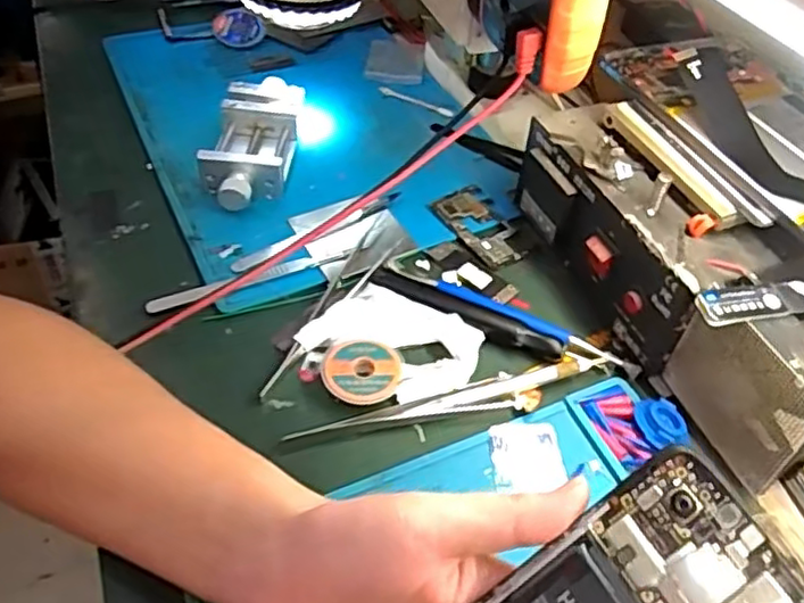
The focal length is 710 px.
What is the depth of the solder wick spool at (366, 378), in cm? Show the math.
Endpoints: (319, 374), (403, 374)
Real size: about 4.6 cm
Size in pixels = 403 - 319 = 84 px
Depth = focal length * real size / size in pixels = 710 * 4.6 / 84 = 38.9 cm
